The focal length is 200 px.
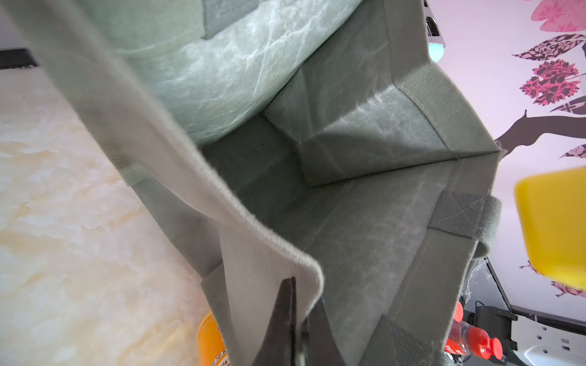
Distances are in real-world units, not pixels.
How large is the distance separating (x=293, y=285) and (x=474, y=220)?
0.486 ft

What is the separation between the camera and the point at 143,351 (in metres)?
0.25

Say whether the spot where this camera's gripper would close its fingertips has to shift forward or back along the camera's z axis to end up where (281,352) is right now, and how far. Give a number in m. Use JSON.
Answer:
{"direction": "back", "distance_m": 0.039}

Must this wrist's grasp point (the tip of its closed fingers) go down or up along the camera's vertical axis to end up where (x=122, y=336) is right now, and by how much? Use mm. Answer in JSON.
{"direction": "down", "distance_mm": 131}

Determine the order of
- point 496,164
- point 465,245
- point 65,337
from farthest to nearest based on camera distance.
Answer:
point 65,337 → point 496,164 → point 465,245

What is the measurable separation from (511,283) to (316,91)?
3.079 ft

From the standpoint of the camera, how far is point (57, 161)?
251 millimetres

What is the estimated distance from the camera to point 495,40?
499 millimetres

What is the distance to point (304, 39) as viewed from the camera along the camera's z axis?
15.4 centimetres

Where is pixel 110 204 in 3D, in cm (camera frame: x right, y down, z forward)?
(-24.1, 3.5, 26.7)

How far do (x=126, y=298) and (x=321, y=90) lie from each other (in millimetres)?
333

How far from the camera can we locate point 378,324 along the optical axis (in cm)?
13.2

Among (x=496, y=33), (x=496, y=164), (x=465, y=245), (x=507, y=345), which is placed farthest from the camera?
(x=496, y=33)

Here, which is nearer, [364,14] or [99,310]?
[364,14]

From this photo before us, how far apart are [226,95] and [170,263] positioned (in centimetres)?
24.9

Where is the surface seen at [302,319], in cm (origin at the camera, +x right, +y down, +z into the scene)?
(0.2, 4.5, 6.9)

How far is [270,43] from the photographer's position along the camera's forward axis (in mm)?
130

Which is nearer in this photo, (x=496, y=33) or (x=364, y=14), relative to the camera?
(x=364, y=14)

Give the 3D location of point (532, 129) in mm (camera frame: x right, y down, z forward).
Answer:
(593, -107, 510)

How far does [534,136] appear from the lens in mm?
513

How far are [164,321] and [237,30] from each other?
0.33m

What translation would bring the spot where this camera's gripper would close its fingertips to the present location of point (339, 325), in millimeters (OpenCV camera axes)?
(30, 46, 45)

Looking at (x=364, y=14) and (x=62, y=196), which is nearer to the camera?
(x=364, y=14)

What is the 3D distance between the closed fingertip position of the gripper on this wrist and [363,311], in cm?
7.5

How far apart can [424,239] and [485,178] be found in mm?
68

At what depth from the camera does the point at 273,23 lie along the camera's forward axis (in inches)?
4.63

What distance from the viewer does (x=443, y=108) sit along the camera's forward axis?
163 mm
